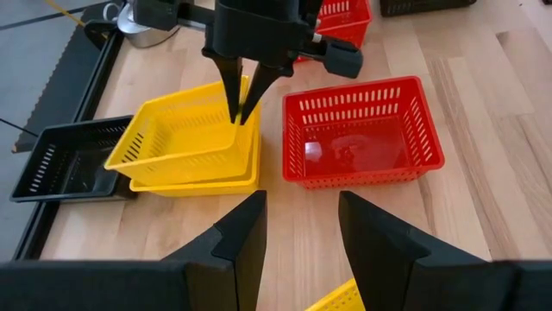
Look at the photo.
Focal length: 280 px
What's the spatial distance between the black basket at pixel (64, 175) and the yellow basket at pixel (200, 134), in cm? 22.1 cm
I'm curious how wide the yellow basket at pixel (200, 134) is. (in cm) 15.7 cm
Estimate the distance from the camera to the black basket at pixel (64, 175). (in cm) 40.9 cm
